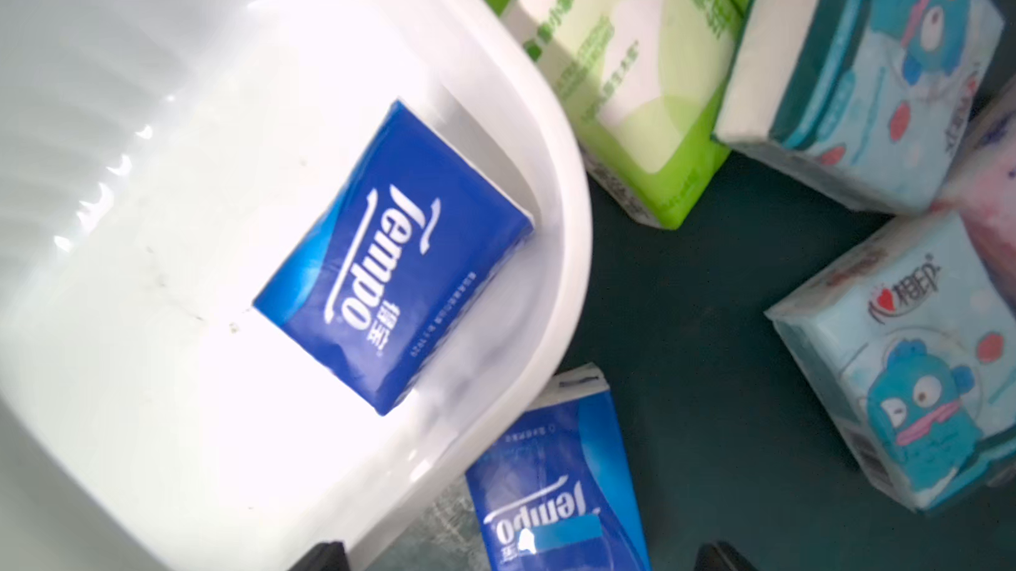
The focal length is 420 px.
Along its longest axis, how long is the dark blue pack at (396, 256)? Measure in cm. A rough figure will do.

6 centimeters

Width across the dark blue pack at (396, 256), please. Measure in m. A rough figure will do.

0.04 meters

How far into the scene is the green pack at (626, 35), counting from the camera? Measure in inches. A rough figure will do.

4 inches

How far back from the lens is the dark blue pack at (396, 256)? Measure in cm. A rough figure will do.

11 centimeters

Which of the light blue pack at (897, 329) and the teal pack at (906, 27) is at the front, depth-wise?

The teal pack

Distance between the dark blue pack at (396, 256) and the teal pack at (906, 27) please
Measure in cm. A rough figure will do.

13 centimeters

